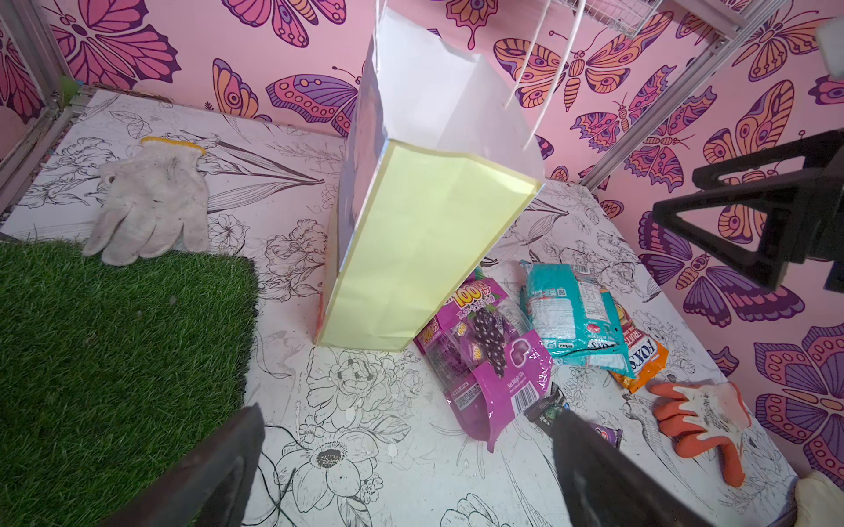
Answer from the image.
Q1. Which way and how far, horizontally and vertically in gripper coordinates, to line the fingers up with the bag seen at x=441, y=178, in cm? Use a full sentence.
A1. Aligning the claw with the bag seen at x=441, y=178 in the gripper's own frame takes 2.4 cm to the right and 4.7 cm up.

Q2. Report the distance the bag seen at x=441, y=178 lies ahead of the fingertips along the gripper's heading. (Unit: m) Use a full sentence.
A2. The along-axis distance from the fingertips to the bag seen at x=441, y=178 works out to 0.119 m.

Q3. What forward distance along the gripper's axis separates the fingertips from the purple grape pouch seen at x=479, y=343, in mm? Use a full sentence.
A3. Measured along the approach axis, the fingertips are short of the purple grape pouch seen at x=479, y=343 by 209 mm.

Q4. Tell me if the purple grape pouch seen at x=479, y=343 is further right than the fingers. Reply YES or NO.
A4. YES

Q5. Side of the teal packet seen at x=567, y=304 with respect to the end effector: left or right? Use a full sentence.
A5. The teal packet seen at x=567, y=304 lies to the gripper's right.

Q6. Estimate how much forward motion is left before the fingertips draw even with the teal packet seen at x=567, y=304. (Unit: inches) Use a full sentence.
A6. Moving straight along its axis, the tool tip reaches the level of the teal packet seen at x=567, y=304 after 12.3 in.

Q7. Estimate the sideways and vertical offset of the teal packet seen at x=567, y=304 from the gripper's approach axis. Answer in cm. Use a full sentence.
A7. The sideways and vertical offset from the gripper's axis to the teal packet seen at x=567, y=304 is 25.5 cm to the right and 17.6 cm down.

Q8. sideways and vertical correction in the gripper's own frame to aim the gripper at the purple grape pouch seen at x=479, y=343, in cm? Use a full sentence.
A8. The sideways and vertical offset from the gripper's axis to the purple grape pouch seen at x=479, y=343 is 9.1 cm to the right and 15.5 cm down.

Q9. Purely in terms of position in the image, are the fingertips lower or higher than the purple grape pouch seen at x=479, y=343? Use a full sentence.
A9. In the image, the fingertips appear lower than the purple grape pouch seen at x=479, y=343.

